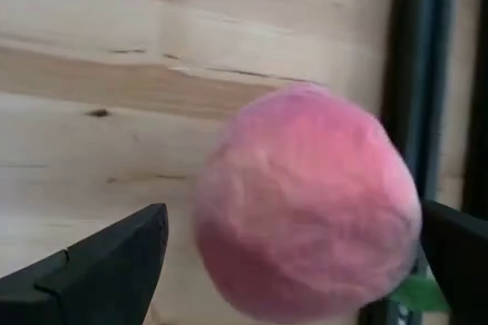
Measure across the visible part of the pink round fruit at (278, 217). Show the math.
Actual span ≈ 5.7 cm
Opposite edges: (202, 256), (400, 157)
Apparent span = √((400 − 202)² + (256 − 157)²) = 221 px
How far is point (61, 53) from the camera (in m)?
0.131
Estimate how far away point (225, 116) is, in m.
0.149
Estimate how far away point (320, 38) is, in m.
0.160
